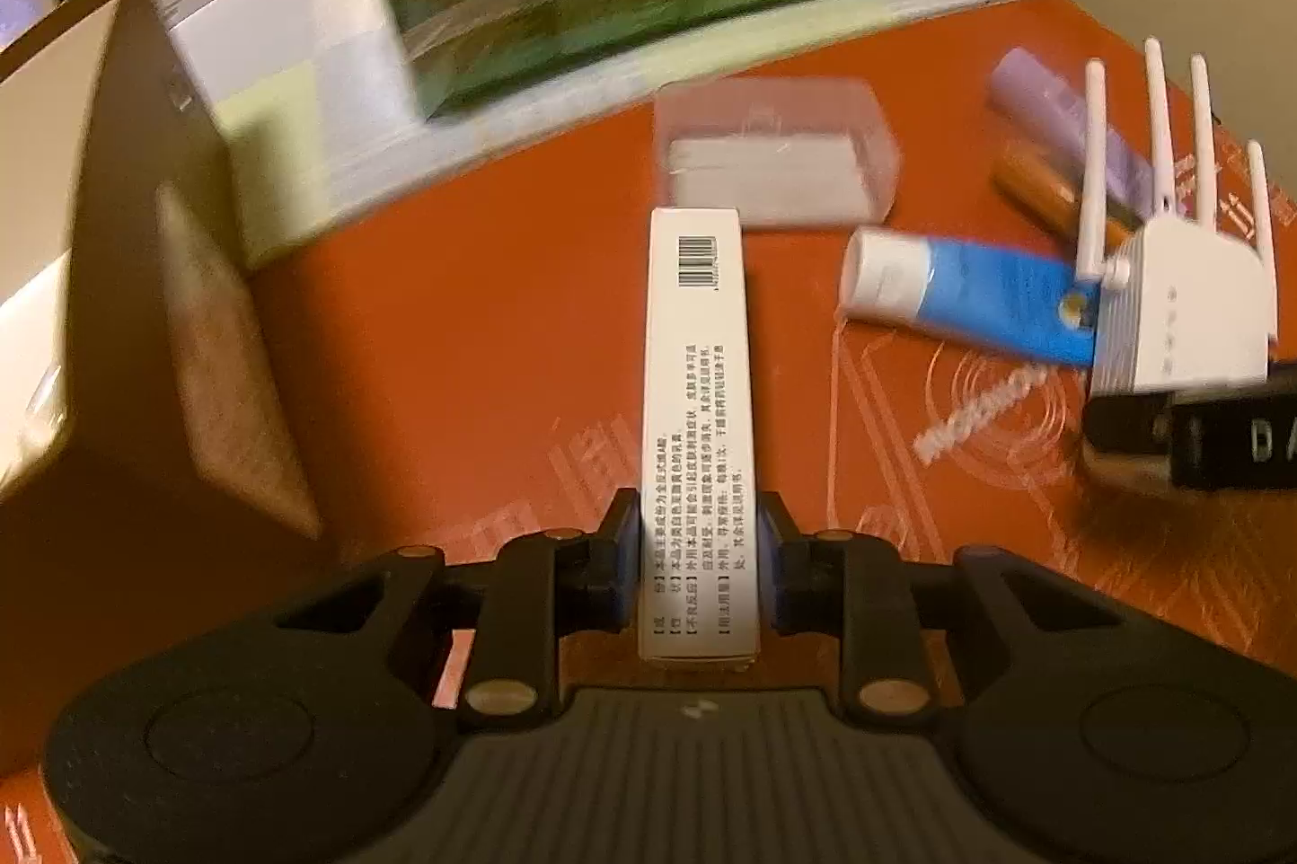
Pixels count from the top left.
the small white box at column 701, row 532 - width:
2.5 centimetres.
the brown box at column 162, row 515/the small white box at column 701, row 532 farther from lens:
The small white box.
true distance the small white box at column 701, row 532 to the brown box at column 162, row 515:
11.1 centimetres.
